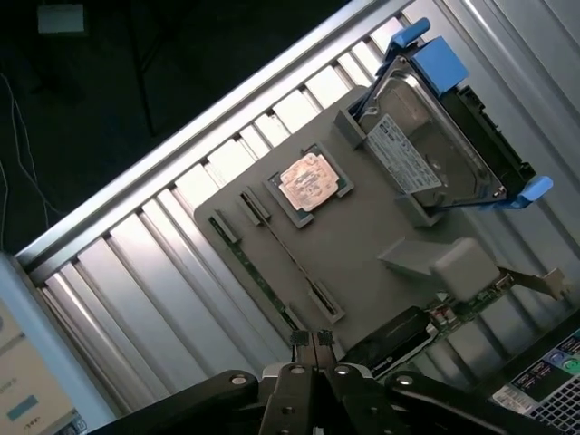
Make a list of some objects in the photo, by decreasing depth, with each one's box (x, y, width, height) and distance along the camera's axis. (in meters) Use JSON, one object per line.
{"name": "white box", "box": [37, 5, 49, 30], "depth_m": 1.177}
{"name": "gray plastic holder tray", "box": [334, 109, 108, 118], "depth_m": 0.314}
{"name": "white box", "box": [0, 338, 74, 97], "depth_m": 0.311}
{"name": "hard drive", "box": [357, 55, 179, 154], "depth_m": 0.212}

